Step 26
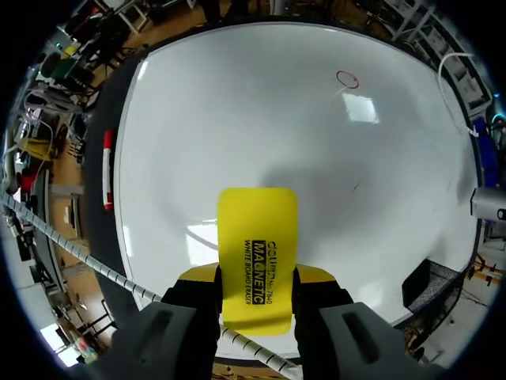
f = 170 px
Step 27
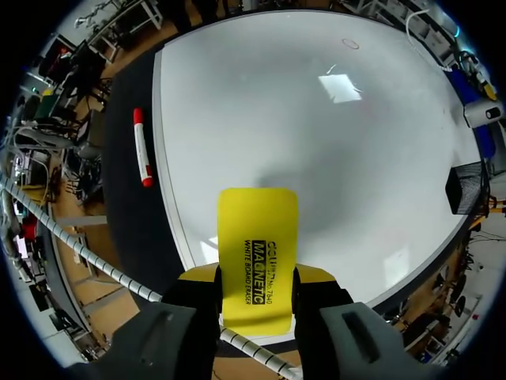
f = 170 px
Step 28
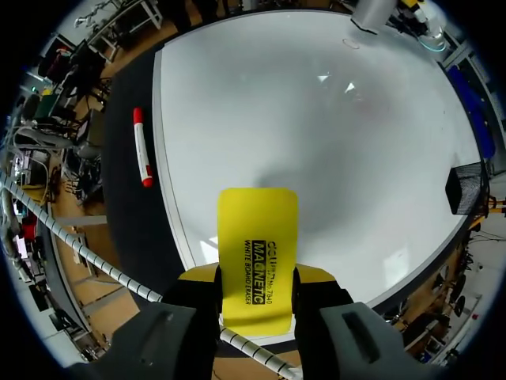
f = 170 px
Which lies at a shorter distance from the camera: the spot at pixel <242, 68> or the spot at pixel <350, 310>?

The spot at pixel <350, 310>.

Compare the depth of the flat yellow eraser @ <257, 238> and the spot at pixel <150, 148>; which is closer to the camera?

The flat yellow eraser @ <257, 238>.

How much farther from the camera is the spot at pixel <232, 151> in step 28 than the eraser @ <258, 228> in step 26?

93 mm.

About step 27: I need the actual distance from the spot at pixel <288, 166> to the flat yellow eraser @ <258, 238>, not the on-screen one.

109 mm.

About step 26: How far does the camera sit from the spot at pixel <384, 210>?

166 mm.

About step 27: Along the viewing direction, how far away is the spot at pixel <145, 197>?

195 mm.

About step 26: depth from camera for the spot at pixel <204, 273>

81 mm.

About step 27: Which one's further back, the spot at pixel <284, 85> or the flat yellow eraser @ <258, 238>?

The spot at pixel <284, 85>.

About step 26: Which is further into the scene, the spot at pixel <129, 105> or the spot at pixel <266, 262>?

The spot at pixel <129, 105>.

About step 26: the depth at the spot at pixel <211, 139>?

184 mm.

